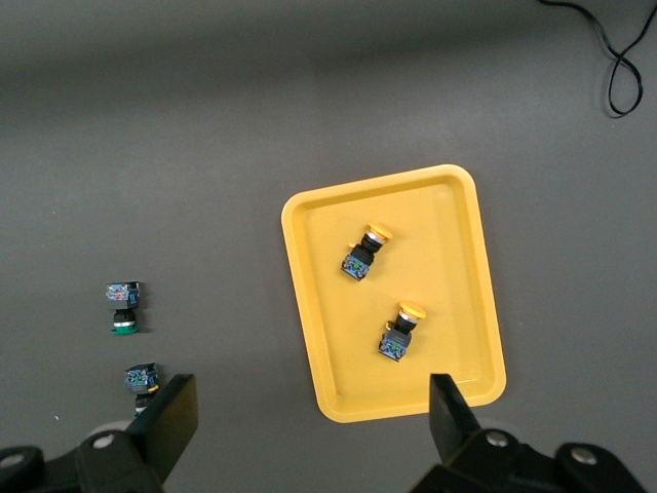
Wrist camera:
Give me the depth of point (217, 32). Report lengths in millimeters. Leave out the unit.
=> 575
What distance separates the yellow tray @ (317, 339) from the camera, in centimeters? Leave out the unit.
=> 57.2
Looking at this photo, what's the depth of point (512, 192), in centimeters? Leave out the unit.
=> 54.6
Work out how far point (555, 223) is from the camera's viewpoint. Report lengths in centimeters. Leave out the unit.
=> 54.3
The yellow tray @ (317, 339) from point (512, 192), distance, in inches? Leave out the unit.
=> 13.5
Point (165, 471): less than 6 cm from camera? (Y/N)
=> N
